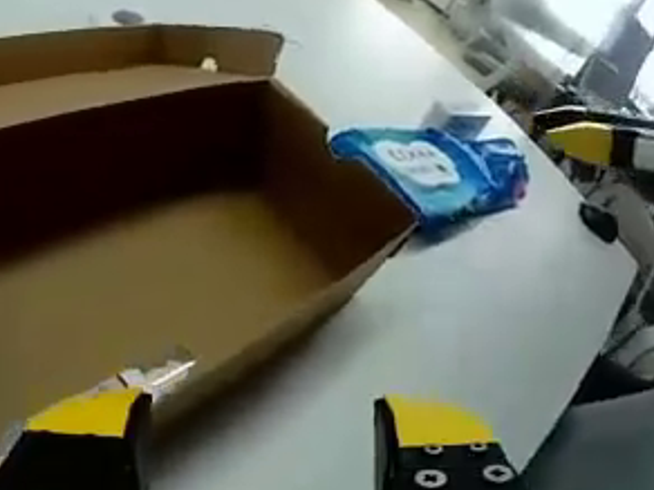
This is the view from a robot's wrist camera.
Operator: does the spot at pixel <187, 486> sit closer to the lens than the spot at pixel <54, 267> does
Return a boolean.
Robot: true
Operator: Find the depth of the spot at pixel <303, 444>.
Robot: 263 mm
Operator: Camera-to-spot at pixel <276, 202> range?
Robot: 365 mm
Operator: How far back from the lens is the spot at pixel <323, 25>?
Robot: 709 mm
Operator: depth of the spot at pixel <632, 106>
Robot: 1408 mm
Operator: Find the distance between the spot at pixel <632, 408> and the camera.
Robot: 341 mm
